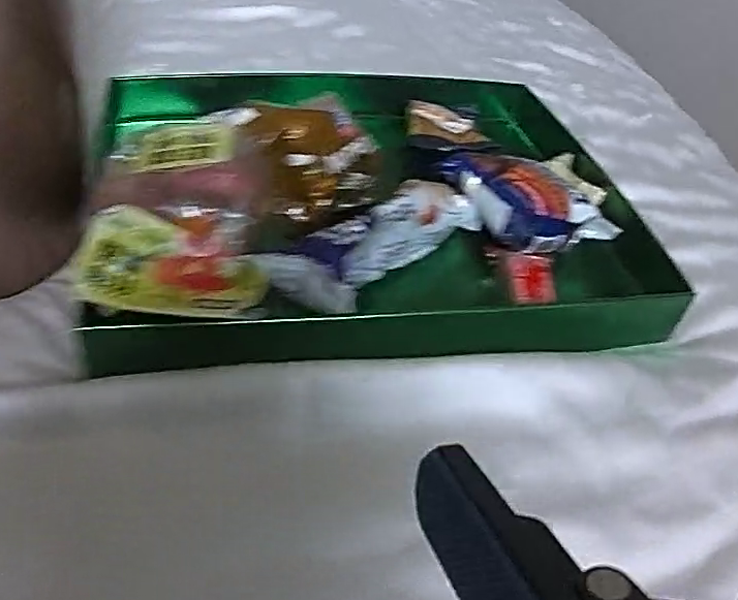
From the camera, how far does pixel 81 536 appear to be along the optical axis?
0.17 m

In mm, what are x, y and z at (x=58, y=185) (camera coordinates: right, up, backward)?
(-143, 54, -268)

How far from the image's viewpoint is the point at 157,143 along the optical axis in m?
0.26

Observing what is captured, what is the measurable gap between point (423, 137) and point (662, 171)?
0.23 meters

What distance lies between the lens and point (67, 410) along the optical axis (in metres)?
0.20

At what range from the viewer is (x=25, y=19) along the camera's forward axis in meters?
0.20

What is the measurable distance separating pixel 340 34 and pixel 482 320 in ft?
1.11

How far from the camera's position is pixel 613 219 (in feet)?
1.20

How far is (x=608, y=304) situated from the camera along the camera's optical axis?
0.28 meters

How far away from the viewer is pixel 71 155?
273 millimetres

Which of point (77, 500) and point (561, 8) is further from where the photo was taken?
point (561, 8)

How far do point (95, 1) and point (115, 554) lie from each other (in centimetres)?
48.2

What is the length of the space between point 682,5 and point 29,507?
2.27 m

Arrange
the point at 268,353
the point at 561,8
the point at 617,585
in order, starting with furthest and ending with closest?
the point at 561,8
the point at 268,353
the point at 617,585

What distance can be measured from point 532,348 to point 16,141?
0.793 ft

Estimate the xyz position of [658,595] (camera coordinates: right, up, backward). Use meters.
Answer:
(0.118, -0.107, -0.205)

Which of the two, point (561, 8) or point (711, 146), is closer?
point (711, 146)

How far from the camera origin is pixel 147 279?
8.80 inches

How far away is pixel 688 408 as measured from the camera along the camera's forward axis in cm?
27.6

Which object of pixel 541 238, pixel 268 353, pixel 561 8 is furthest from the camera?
pixel 561 8

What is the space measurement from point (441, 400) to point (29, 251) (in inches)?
7.76

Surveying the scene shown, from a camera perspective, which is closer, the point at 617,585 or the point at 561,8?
the point at 617,585

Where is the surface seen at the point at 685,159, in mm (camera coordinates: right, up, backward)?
(289, 115, -507)
